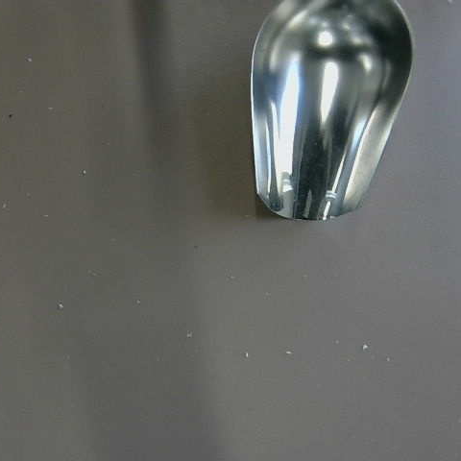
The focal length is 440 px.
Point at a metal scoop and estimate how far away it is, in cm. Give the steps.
Position in the image: (332, 60)
Endpoints: (253, 109), (398, 109)
Size in pixels = 398 - 253 = 145 px
Actual size: about 9.2 cm
Distance = focal length * actual size / size in pixels = 440 * 9.2 / 145 = 27.9 cm
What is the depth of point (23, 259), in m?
0.33
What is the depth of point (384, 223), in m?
0.31
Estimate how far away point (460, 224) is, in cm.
30.2
